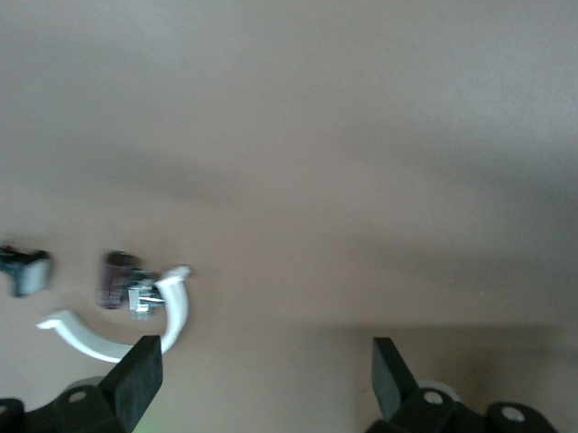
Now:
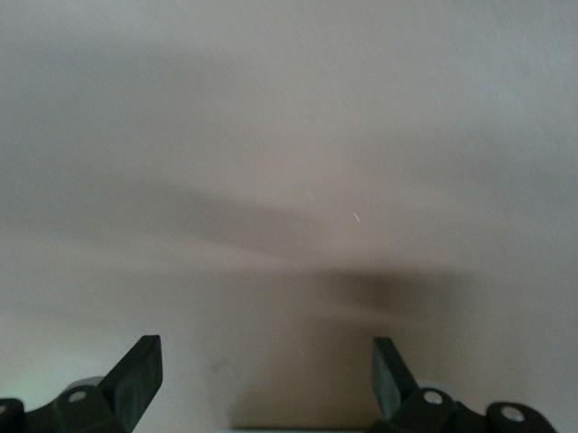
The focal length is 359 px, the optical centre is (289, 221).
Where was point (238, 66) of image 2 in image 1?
[422, 208]
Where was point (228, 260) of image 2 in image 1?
[391, 320]
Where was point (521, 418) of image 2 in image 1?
on the gripper
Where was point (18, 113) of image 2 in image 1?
[267, 229]
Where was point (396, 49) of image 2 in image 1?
[520, 202]
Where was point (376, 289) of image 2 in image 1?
[488, 338]
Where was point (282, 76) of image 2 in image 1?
[448, 214]
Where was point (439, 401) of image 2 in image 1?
on the gripper
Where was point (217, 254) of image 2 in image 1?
[384, 316]
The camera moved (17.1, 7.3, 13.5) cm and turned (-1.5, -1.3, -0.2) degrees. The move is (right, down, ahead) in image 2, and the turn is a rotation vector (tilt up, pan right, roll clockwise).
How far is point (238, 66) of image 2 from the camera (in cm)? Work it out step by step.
Same point in image 1: (422, 208)
Lens distortion: small
Corrected for the turn = (422, 208) rotated by (1.5, 1.3, 0.2) degrees = (432, 199)
Disparity in x = 432 − 238 = 194 px
Pixels from centre = 432 − 289 = 143 px
Depth = (focal length × move right − pixels from centre × move ahead) / disparity = (359 × 17.1 − 143 × 13.5) / 194 = (6138.9 − 1930.5) / 194 = 4208.4 / 194 = 21.7 cm
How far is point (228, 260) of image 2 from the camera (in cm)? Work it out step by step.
Same point in image 1: (391, 320)
Lens distortion: small
Corrected for the turn = (391, 320) rotated by (1.5, 1.3, 0.2) degrees = (399, 311)
Disparity in x = 399 − 228 = 171 px
Pixels from centre = 399 − 289 = 110 px
Depth = (focal length × move right − pixels from centre × move ahead) / disparity = (359 × 17.1 − 110 × 13.5) / 171 = (6138.9 − 1485) / 171 = 4653.9 / 171 = 27.2 cm
